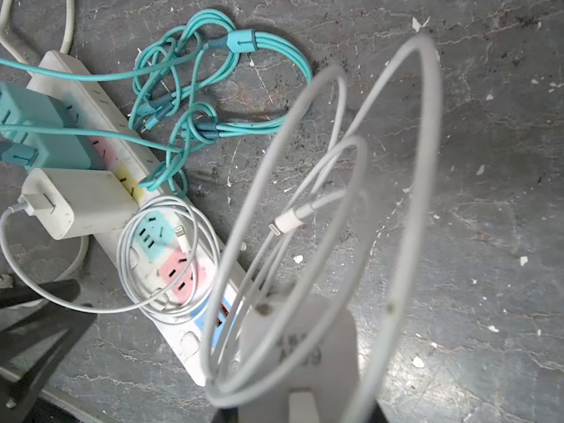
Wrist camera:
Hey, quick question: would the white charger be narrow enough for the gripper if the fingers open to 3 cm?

no

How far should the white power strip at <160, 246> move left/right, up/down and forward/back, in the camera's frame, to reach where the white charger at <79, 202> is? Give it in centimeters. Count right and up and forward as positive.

(-3.8, 3.3, -3.9)

